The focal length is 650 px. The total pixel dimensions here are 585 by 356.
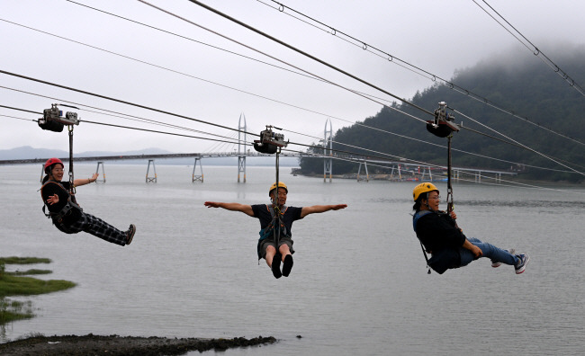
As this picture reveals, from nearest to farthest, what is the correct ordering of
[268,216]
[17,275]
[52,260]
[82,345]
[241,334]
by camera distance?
[268,216]
[82,345]
[241,334]
[17,275]
[52,260]

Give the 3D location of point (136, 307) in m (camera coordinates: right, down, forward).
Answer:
(-9.43, 7.80, 39.38)

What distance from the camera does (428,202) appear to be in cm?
1156

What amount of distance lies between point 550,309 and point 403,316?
29.6ft

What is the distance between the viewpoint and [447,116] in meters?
13.5

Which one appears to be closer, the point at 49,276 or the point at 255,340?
the point at 255,340

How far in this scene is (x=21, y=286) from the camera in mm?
38844

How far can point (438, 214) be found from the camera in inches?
456

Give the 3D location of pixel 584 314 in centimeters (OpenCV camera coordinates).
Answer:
(1693, 791, 3781)

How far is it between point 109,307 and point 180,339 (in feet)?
31.7

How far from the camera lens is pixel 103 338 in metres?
29.0

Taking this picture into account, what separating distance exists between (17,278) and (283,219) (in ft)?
111

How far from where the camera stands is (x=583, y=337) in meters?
33.2

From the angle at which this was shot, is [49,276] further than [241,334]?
Yes

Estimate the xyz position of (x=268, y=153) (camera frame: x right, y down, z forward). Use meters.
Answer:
(-0.49, -0.51, 13.31)

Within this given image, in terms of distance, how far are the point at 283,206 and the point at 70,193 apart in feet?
14.1

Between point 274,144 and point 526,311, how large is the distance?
30.6 m

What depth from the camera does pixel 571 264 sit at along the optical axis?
5319 cm

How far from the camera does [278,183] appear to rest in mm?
12016

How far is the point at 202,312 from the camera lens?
37.8 m

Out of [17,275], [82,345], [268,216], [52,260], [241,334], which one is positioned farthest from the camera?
[52,260]

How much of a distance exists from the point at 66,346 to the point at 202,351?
5.77 m

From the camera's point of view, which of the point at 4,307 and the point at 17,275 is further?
the point at 17,275
